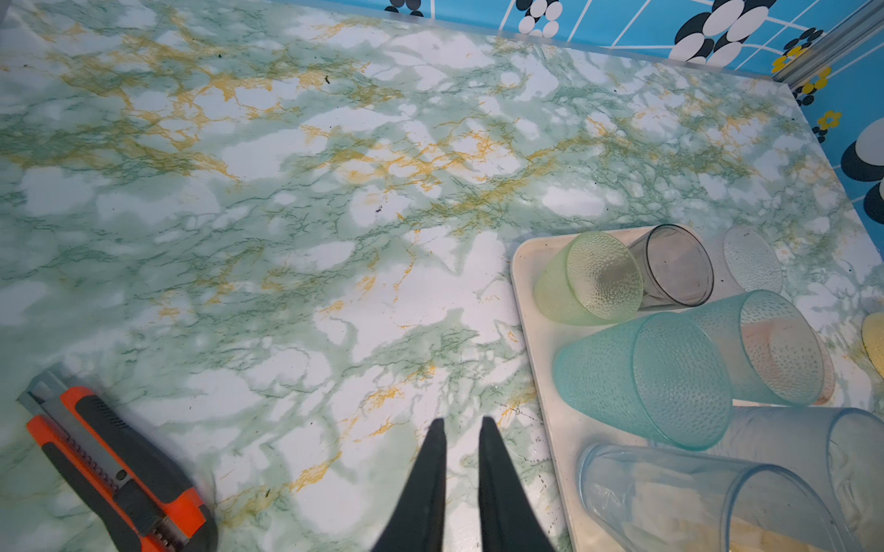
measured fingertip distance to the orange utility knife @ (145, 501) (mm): 237
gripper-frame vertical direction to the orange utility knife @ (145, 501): down
